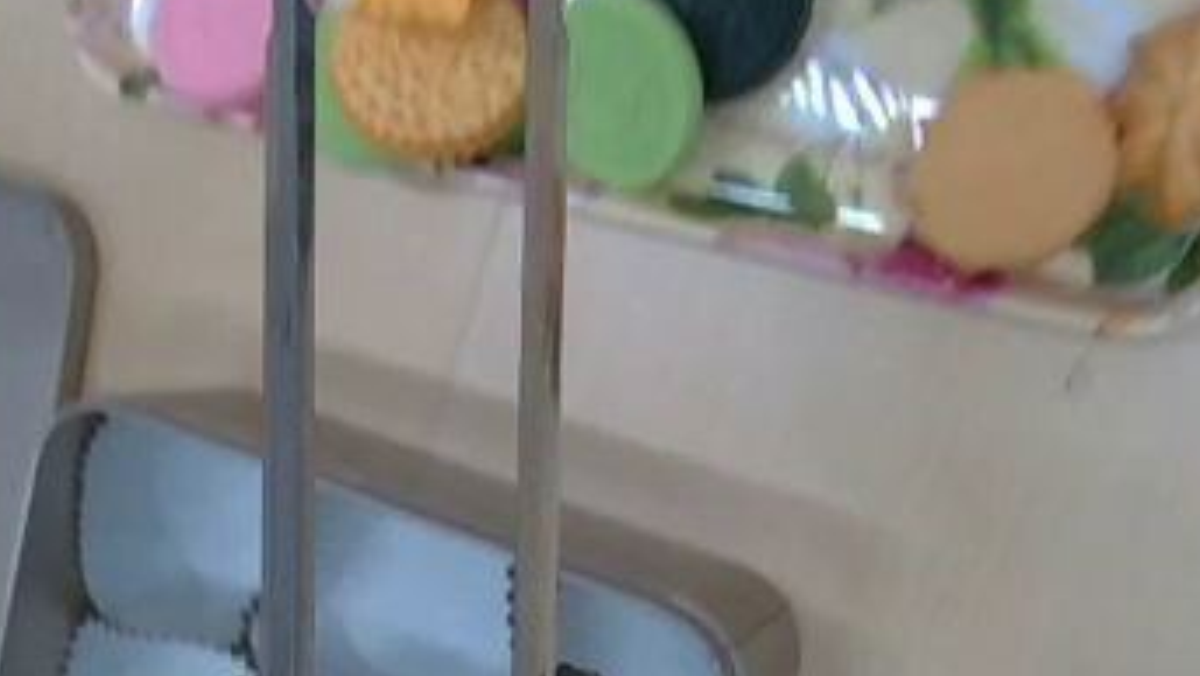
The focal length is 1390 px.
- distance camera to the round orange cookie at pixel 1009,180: 27.2 cm
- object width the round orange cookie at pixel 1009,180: 3.8 cm
